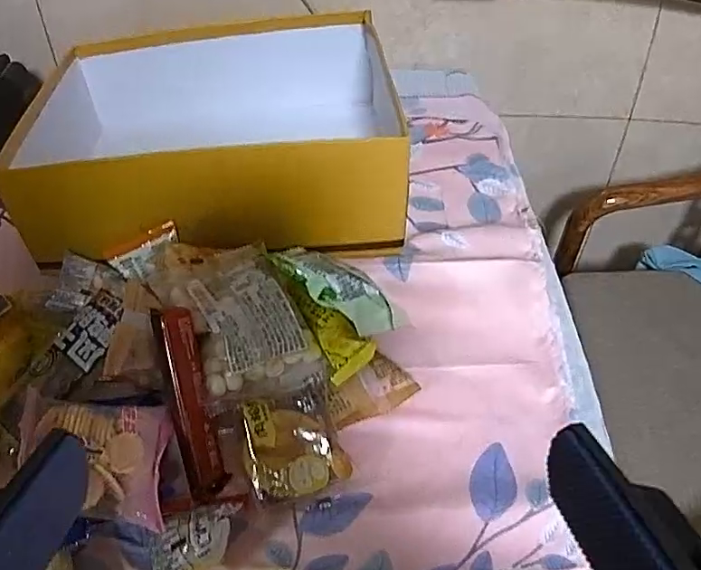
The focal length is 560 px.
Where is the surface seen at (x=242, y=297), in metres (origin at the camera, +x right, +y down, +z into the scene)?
(-0.070, 0.008, 0.359)

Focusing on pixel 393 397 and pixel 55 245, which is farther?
pixel 55 245

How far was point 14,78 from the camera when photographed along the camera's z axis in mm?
539

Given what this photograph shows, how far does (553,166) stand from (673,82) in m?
0.234

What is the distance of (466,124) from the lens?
582 millimetres

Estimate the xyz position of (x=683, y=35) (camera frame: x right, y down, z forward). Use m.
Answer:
(0.467, -0.340, 0.617)

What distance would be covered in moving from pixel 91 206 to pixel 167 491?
0.220 m

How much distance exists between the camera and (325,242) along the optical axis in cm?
44.5

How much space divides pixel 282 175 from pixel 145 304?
0.431 ft

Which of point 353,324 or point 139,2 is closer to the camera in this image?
point 353,324

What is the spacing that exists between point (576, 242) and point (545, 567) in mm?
561

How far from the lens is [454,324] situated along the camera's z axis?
0.412 metres

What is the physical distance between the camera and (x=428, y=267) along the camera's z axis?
44.3cm

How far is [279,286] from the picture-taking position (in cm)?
37.3

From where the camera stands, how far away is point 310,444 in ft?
1.076

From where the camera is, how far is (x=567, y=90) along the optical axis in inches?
27.33

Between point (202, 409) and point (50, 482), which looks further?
point (202, 409)
